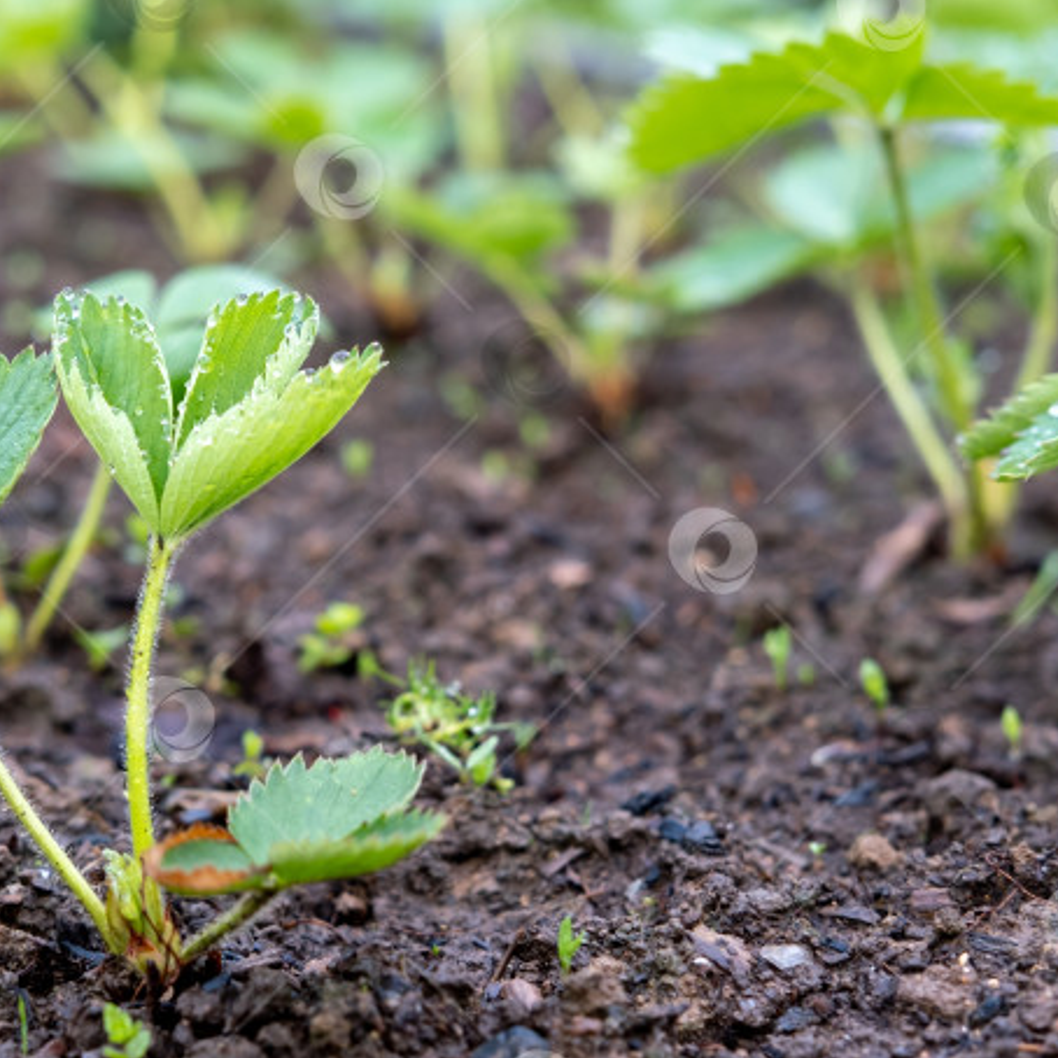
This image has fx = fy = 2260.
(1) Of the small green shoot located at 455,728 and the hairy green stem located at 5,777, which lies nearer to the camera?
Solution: hairy green stem
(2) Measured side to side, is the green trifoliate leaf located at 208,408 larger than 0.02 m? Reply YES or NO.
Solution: YES.
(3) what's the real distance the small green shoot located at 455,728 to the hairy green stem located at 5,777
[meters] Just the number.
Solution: 0.11
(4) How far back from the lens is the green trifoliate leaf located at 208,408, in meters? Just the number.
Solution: 0.40
